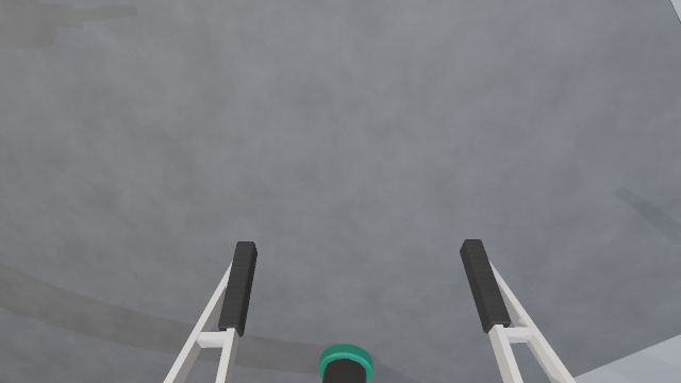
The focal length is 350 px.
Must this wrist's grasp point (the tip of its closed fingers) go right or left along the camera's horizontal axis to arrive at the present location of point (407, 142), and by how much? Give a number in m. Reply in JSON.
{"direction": "right", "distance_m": 0.073}

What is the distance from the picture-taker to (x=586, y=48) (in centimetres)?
36.1

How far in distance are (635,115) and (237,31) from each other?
0.448 meters

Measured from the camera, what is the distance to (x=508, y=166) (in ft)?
1.383

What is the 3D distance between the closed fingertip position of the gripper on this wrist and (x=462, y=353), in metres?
0.521

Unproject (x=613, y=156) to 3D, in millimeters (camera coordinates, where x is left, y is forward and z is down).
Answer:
(-318, 406, -40)

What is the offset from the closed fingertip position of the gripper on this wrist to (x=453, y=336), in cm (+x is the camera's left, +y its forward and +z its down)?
(-16.9, 41.0, 20.5)

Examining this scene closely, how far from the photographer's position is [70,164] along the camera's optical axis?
18.55 inches

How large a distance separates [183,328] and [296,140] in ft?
1.286

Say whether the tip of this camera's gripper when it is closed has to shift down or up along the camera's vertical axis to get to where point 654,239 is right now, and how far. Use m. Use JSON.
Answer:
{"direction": "down", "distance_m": 0.041}

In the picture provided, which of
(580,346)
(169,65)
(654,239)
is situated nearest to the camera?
(169,65)

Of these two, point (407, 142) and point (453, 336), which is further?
point (453, 336)

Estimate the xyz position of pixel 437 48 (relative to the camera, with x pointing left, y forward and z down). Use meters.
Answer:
(-0.104, 0.373, -0.153)

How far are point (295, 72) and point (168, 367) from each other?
575 millimetres

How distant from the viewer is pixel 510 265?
48.1 centimetres

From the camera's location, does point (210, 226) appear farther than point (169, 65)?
Yes

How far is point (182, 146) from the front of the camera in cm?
44.6

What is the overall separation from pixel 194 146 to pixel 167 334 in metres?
0.355

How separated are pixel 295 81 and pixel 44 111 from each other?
327 mm

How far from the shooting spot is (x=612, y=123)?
391 millimetres

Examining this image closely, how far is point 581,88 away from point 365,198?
270mm

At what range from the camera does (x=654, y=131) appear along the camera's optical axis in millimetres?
390

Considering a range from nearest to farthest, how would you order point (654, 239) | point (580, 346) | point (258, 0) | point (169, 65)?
point (258, 0), point (169, 65), point (654, 239), point (580, 346)

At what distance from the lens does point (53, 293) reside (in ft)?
1.894

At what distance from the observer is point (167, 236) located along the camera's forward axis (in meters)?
0.509

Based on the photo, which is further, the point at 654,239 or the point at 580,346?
the point at 580,346

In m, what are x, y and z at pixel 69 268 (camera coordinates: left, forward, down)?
(0.428, 0.551, 0.122)
